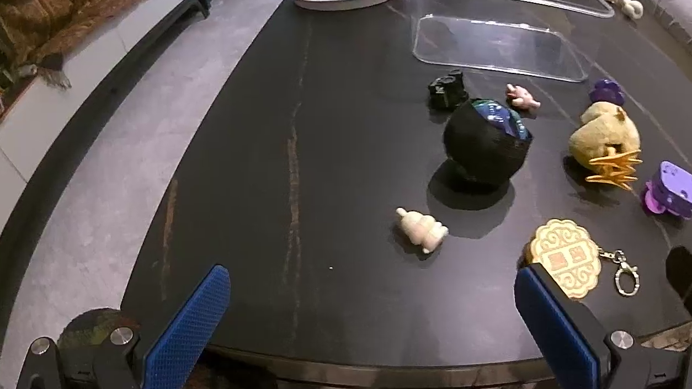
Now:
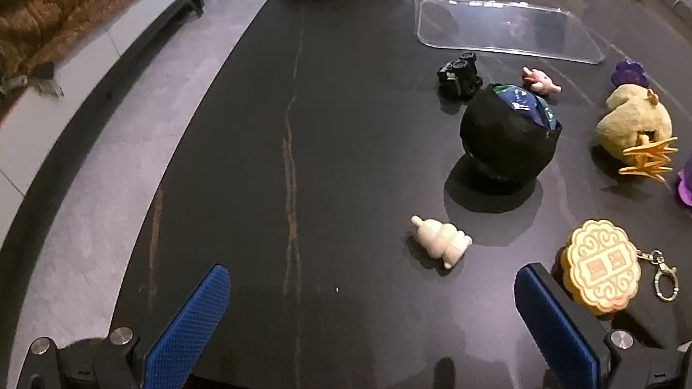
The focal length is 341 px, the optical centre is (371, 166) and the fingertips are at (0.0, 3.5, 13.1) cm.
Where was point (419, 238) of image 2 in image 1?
[402, 226]
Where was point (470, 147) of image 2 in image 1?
[451, 152]
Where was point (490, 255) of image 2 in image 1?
[465, 245]
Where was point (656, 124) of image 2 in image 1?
[622, 138]
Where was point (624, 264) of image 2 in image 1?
[585, 258]
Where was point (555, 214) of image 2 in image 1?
[525, 213]
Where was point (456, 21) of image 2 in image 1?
[449, 39]
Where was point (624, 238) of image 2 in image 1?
[585, 236]
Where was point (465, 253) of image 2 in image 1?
[442, 241]
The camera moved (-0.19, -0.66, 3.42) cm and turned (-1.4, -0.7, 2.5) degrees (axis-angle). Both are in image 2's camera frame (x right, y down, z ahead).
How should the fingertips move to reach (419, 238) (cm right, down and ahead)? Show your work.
Match in image 1: (402, 226)
Lens distortion: small
Corrected for the turn = (402, 226) rotated by (1.4, 0.7, -2.5) degrees = (408, 216)
Parallax in y = 216 − 238 = -22 px
Pixels from centre = 216 − 166 = 50 px
Depth = (focal length × move down − pixels from centre × move ahead) ÷ parallax = (341 × (-0.66) − 50 × 3.42) ÷ (-22) = (-225.06 − 171) ÷ (-22) = -396.06 ÷ (-22) = 18.0 cm
Right of the camera = (x − centre x) × depth ÷ focal length = (419 − 371) × 18.0 ÷ 341 = 2.5 cm
Down from the camera = (y − centre y) × depth ÷ focal length = (238 − 166) × 18.0 ÷ 341 = 3.8 cm
From the fingertips = (right, down, depth) − fingertips = (2.5, 3.8, 18.0) − (0.0, 3.5, 13.1) = (2.5, 0.3, 4.9) cm
Between the fingers? no
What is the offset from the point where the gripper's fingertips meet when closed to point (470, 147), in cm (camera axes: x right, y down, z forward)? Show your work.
Match in image 1: (451, 152)
Lens distortion: too large to triangulate
Depth by eye ≈ 19.4 cm
Right of the camera ≈ 5.9 cm
Down from the camera ≈ -1.1 cm
From the fingertips = (right, down, depth) − fingertips = (5.9, -1.1, 19.4) − (0.0, 3.5, 13.1) = (5.9, -4.6, 6.3) cm
Between the fingers? no
